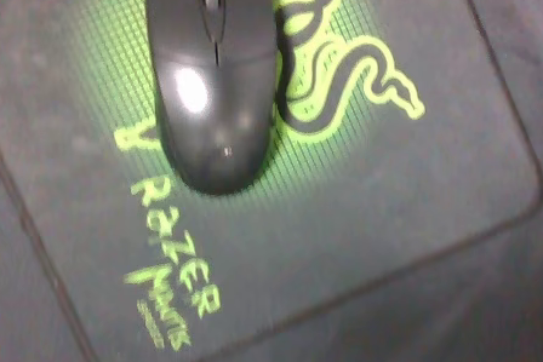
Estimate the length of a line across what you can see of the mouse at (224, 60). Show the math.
Actual size ~ 5.3 cm
Opposite edges: (153, 68), (275, 56)
Apparent size = sqrt((275 - 153)**2 + (68 - 56)**2) = 123 px
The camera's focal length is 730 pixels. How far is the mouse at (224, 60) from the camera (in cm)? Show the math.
Distance = focal length * actual size / apparent size = 730 * 5.3 / 123 = 31.5 cm
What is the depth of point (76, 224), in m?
0.343
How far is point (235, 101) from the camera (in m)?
0.321
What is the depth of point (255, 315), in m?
0.358
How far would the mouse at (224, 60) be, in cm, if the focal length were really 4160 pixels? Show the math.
Distance = focal length * actual size / apparent size = 4160 * 5.3 / 123 = 179.3 cm
